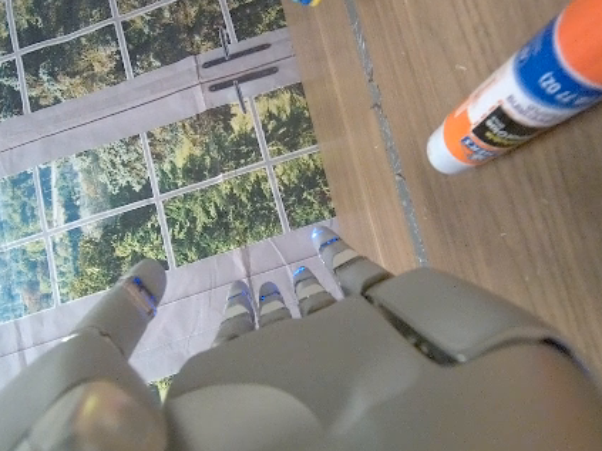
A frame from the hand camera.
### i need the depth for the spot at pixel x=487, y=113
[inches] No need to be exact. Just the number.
5

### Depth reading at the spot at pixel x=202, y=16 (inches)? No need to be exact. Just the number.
23

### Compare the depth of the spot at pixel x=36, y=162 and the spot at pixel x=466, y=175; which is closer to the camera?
spot at pixel x=466, y=175

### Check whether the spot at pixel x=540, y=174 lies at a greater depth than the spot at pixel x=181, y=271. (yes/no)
no

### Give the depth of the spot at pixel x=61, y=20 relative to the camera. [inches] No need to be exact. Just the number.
22

